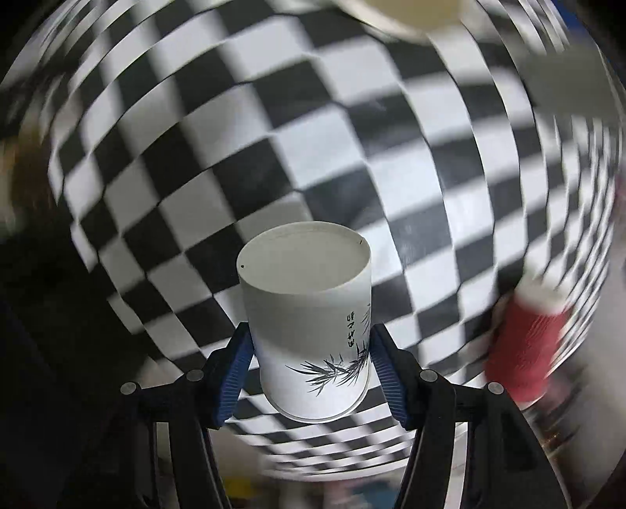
Operator: How far should the jaws open to grab the white paper cup at [305, 276] (cm)? Return JSON.
Robot: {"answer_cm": 5.2}
Operator: Depth-wise, the checkered cloth at [203, 126] or the white paper cup at [305, 276]: which comes first? Return JSON.
Robot: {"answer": "white paper cup"}
